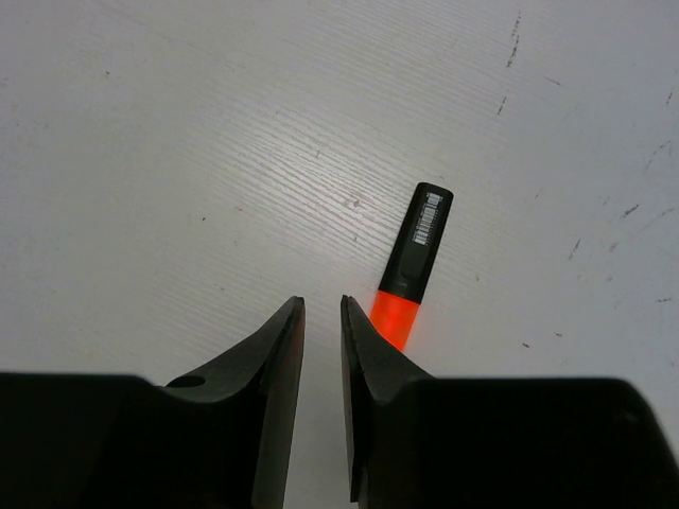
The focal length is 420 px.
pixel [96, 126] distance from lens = 0.274 m.
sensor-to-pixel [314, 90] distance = 0.273 m.
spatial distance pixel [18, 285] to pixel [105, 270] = 0.059 m.
